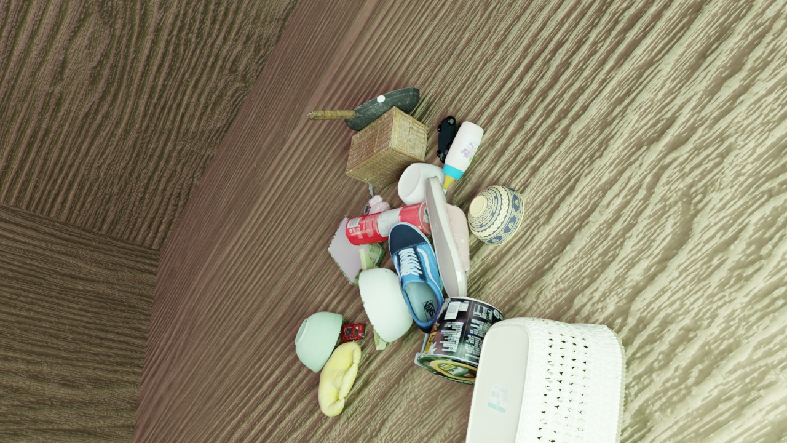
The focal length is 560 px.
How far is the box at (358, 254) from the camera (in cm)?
141.5
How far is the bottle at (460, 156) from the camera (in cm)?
117.3
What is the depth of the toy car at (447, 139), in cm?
124.5
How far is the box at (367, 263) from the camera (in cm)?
122.1
